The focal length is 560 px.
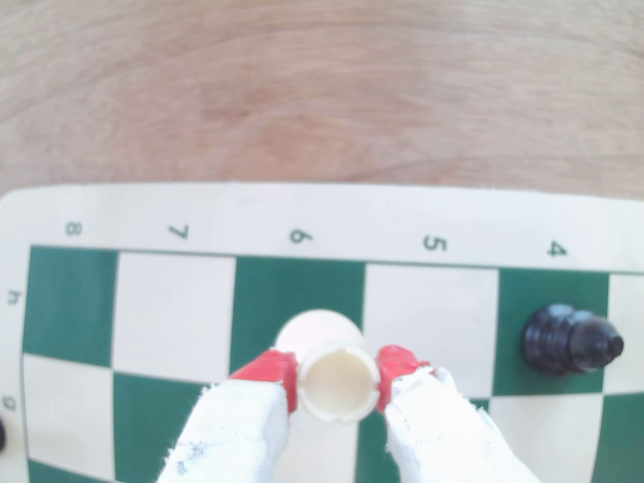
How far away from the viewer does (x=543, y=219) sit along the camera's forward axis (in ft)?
0.502

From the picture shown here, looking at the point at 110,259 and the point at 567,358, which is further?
the point at 110,259

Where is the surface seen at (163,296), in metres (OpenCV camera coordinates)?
(-0.047, 0.016, 0.158)

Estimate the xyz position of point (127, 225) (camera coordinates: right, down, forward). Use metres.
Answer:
(-0.061, -0.005, 0.163)

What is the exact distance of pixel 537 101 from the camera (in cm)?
15.9

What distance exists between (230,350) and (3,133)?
123 millimetres

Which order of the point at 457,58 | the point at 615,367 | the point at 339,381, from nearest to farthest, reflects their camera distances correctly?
the point at 339,381 → the point at 615,367 → the point at 457,58

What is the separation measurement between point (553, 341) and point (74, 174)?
0.513 feet

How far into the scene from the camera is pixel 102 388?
155 millimetres

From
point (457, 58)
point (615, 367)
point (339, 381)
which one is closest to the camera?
point (339, 381)

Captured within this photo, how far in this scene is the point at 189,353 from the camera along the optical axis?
0.155 m

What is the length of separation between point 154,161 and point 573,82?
0.457 feet

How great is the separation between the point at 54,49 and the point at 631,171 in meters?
0.214

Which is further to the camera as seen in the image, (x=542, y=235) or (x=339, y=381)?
(x=542, y=235)

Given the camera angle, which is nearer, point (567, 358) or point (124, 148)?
point (567, 358)

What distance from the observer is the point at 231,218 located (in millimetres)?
161

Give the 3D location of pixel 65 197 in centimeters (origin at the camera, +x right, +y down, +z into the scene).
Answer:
(-8.6, -1.5, 16.7)

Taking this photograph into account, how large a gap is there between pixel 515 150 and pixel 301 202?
67 millimetres

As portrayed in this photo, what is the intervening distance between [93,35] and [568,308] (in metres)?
0.188

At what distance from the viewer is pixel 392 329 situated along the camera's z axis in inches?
5.96

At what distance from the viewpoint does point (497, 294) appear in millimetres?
150

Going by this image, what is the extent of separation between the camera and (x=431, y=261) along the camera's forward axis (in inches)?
6.05

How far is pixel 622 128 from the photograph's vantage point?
0.156m
